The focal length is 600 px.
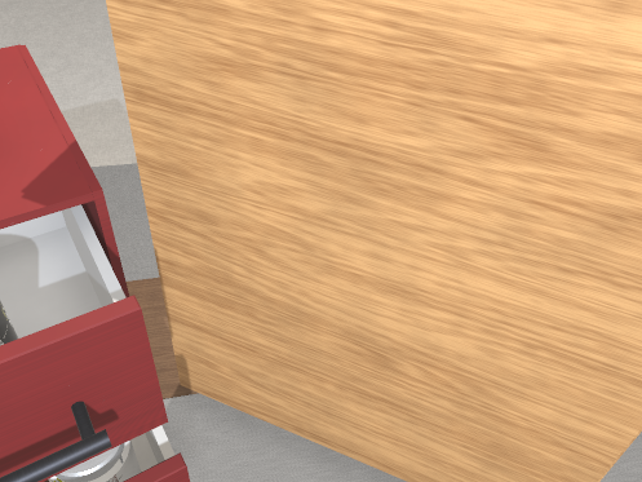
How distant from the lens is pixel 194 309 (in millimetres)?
653

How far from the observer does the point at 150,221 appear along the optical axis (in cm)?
58.2

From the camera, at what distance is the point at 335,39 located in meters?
0.380

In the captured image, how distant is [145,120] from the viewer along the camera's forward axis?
0.495m

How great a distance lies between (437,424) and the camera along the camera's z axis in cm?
61.2

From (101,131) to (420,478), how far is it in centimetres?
234.6

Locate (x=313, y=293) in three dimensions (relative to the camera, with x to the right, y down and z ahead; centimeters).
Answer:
(-0.7, 4.9, 55.5)

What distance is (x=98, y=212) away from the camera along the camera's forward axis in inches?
16.28

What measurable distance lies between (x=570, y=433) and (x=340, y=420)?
247mm

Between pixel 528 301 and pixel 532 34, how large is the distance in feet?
0.685

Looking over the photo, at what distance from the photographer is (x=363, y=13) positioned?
1.188ft

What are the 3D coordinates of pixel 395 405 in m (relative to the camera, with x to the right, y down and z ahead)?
(0.076, 0.168, 0.619)

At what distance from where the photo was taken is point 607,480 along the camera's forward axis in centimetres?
72.9

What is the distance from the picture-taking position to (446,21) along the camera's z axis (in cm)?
34.6

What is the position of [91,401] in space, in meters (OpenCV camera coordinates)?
(-0.144, 0.100, 0.374)
